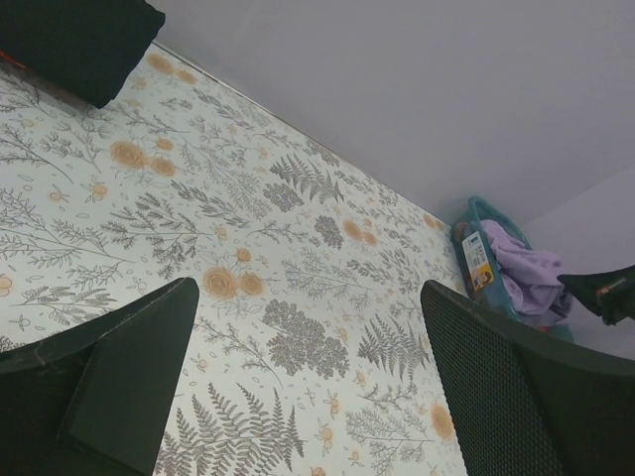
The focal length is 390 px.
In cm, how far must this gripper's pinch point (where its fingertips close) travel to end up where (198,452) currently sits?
25.4

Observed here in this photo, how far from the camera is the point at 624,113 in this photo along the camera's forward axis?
75.0 cm

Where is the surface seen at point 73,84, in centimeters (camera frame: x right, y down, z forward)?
(-24.6, -16.3, 40.0)

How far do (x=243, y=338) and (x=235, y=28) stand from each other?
19.27 inches

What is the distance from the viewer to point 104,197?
395 mm

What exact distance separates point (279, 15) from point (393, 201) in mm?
405

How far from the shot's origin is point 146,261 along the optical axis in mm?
387

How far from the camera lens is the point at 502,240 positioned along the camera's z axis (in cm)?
79.6

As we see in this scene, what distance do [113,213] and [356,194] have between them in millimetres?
442

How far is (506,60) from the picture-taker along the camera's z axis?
66.7 centimetres

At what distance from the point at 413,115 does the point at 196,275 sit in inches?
21.07

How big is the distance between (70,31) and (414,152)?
61.8cm

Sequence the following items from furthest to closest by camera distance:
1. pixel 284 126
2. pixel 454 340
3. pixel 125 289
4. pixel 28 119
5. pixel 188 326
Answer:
pixel 284 126 → pixel 28 119 → pixel 125 289 → pixel 188 326 → pixel 454 340

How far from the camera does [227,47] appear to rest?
638mm

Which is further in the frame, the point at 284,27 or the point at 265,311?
the point at 284,27

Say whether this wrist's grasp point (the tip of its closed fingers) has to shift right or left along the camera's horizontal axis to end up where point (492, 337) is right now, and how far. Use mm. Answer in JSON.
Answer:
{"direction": "right", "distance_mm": 45}

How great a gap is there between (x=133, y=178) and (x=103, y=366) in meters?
0.388

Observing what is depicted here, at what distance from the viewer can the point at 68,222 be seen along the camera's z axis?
0.358 meters

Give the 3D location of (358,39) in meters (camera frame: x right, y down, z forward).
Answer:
(0.080, -0.332, 0.633)

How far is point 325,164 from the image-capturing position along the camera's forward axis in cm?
71.2

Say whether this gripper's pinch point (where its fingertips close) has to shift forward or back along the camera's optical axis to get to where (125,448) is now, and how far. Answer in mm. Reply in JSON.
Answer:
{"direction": "back", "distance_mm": 55}

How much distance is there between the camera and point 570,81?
0.699m

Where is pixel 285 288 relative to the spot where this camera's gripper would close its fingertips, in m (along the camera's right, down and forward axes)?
(-0.029, 0.040, 0.338)

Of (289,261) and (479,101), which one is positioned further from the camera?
(479,101)

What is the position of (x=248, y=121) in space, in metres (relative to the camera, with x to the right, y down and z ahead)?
(-0.099, -0.195, 0.629)

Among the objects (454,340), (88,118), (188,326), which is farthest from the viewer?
(88,118)

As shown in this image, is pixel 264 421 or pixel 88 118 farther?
pixel 88 118
